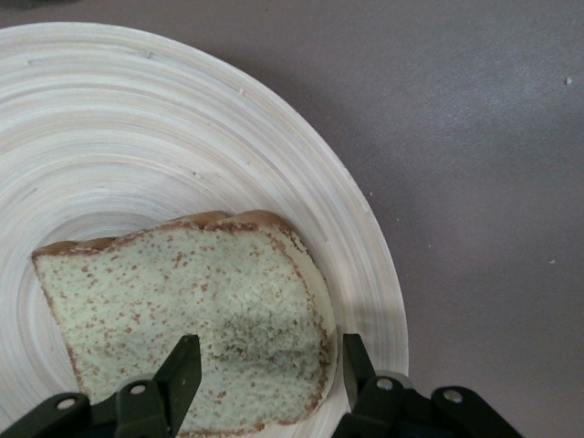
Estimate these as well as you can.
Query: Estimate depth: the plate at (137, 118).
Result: Close to 15.8 centimetres.
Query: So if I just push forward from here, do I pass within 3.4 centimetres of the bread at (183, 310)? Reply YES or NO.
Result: NO
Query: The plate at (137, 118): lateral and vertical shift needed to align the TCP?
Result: About 6.0 centimetres left and 10.6 centimetres up.
